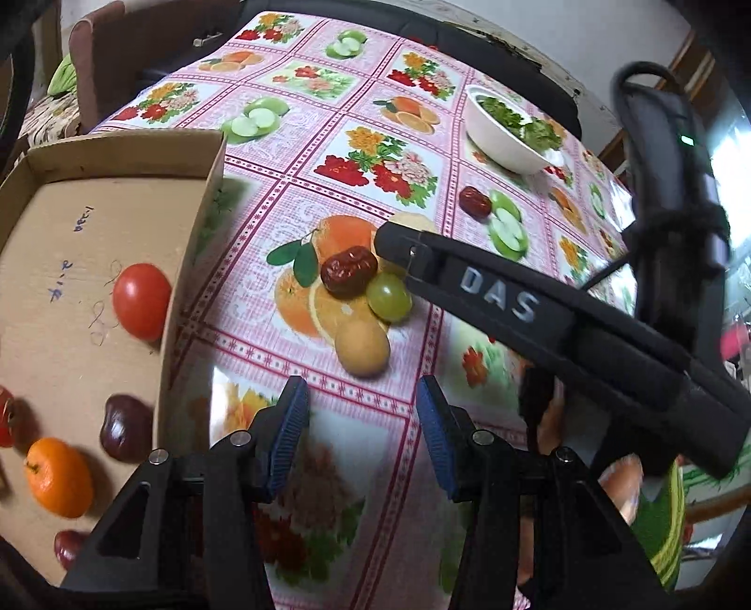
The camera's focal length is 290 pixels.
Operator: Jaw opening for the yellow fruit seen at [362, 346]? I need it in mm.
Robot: It's about 26 millimeters across.
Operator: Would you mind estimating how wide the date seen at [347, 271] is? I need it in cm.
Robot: Somewhere near 3.1 centimeters.
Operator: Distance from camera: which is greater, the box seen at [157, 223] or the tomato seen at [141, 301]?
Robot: The box is the farther one.
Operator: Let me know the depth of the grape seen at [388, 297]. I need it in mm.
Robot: 148 millimeters, roughly.
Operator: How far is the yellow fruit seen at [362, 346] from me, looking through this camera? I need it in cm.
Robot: Its depth is about 12.9 centimeters.
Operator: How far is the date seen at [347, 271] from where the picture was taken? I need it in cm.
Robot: 14.5 centimeters, roughly.
